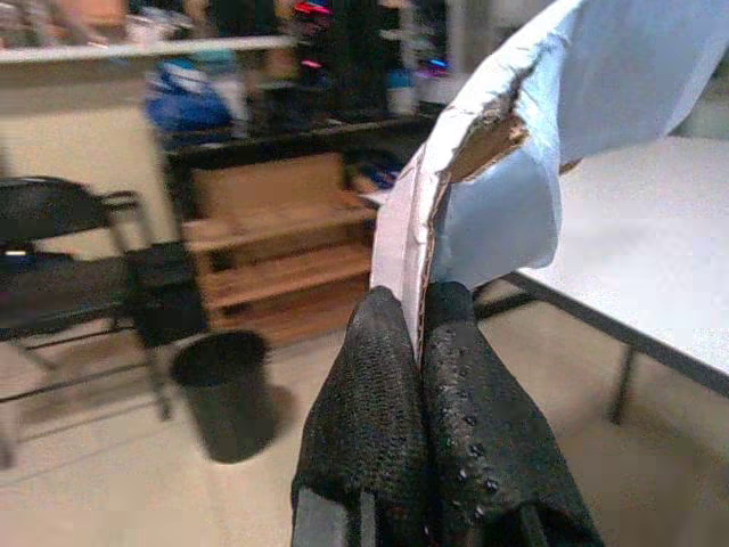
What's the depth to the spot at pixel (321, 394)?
~0.074 m.
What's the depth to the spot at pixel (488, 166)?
~0.093 m.
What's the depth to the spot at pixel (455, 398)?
~0.061 m.
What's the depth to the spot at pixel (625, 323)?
~0.394 m.
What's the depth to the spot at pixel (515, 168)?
~0.093 m.
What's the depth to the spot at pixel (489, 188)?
~0.096 m.
